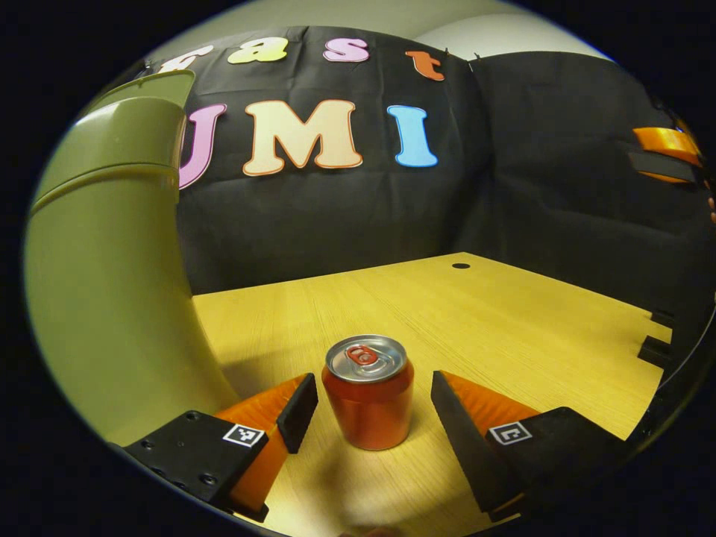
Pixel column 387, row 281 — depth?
around 22.8 inches

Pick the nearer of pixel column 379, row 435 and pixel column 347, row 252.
pixel column 379, row 435

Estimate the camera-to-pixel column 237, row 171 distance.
around 20.9 inches

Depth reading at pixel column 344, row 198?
around 25.6 inches

